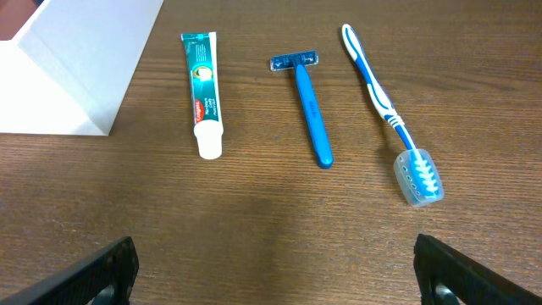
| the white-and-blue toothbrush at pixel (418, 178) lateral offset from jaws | 3.7 inches right |
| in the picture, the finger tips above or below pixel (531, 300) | Above |
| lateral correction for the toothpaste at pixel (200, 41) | Left |
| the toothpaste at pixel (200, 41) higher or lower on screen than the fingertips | Higher |
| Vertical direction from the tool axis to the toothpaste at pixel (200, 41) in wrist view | Up |
